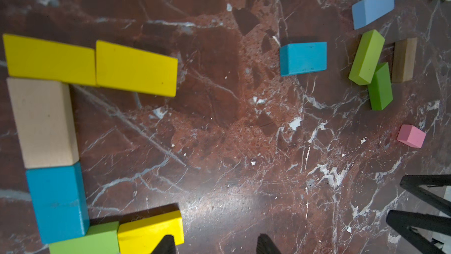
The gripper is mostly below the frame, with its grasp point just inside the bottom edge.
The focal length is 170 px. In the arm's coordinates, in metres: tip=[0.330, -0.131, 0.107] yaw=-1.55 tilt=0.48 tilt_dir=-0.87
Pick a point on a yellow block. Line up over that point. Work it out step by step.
Yellow block: at (146, 233)
Spot straight below the gripper: (183, 182)
Error right in the image ≈ -0.040 m
Error up in the image ≈ -0.038 m
Image right, in the arm's axes = (cos(yaw), sin(yaw)) = (cos(-1.55), sin(-1.55)) = (0.021, -1.000)
Image up, in the arm's axes = (-sin(yaw), cos(yaw)) = (1.000, 0.021)
Move = error right × image right + error up × image up = -0.040 × (0.021, -1.000) + (-0.038) × (1.000, 0.021) = (-0.039, 0.039) m
Target = tip + move = (0.330, -0.131) + (-0.039, 0.039) = (0.291, -0.092) m
Distance to move = √((-0.039)² + 0.039²) = 0.055 m
Already lined up (within 0.02 m)? 0.055 ≥ 0.02, so no
